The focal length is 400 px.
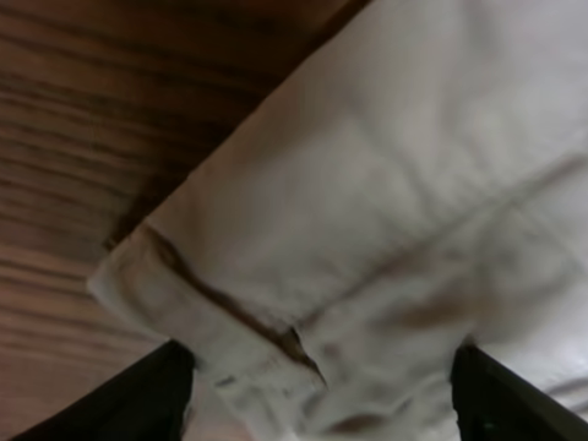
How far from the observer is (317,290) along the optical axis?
88 mm

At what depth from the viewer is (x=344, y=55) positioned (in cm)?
6.8

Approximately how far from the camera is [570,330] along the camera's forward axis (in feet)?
0.282

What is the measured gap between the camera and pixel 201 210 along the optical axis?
8.3 centimetres

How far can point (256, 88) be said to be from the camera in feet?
0.245

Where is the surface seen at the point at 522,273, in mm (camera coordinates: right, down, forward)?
(49, 12, 82)

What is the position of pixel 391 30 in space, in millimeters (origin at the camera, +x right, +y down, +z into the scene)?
(16, -32, 66)

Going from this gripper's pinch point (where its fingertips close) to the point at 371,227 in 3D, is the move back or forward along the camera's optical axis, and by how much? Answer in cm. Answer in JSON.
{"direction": "back", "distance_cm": 1.7}

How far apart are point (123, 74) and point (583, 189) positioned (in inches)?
3.57

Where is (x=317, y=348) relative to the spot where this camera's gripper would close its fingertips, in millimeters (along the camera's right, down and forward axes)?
(-1, -3, 1)

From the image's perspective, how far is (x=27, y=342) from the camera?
0.359ft

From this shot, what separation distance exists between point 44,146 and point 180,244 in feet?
0.107

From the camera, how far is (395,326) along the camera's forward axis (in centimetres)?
9.0

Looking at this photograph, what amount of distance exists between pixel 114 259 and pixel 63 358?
0.133ft

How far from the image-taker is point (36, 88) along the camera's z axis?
3.05 inches

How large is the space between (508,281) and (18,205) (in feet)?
0.352

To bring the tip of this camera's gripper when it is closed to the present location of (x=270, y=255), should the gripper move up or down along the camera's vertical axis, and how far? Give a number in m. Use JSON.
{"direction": "up", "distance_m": 0.027}

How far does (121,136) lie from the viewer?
0.265ft

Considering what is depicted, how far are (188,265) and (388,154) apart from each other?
48 millimetres

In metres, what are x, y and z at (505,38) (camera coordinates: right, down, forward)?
(0.035, -0.030, 0.063)

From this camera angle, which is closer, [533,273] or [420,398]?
[533,273]

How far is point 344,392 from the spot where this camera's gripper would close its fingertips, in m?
0.014

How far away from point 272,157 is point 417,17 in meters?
0.035

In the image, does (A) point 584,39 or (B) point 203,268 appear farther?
(B) point 203,268

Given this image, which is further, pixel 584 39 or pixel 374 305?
pixel 374 305
